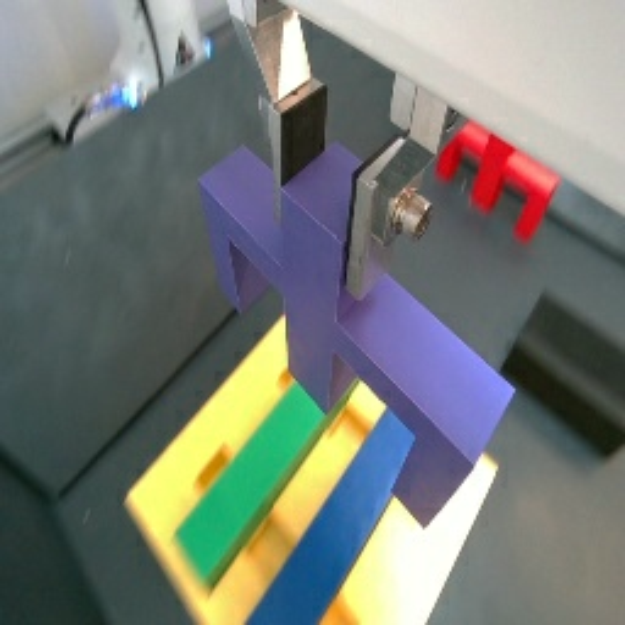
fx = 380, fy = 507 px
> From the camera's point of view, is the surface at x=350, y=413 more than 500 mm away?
no
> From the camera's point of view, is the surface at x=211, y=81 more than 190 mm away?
yes
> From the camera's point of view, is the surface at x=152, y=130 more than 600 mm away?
no
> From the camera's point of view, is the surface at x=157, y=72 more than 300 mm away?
yes
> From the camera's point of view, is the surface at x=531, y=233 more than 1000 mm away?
no
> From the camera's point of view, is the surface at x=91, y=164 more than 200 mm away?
yes
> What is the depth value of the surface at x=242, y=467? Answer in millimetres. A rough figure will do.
311 mm
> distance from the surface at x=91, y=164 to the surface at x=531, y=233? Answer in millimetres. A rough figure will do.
550 mm
